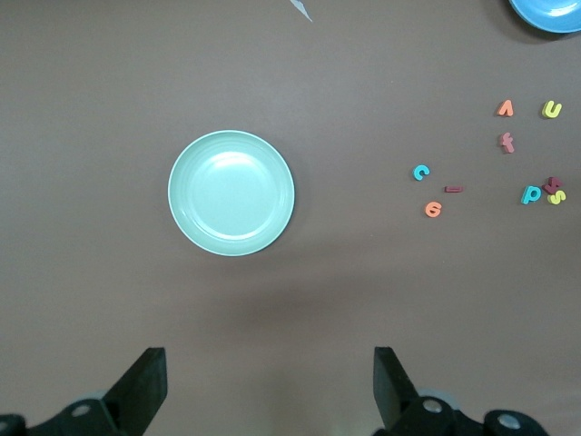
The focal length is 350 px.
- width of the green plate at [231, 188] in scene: 196 mm
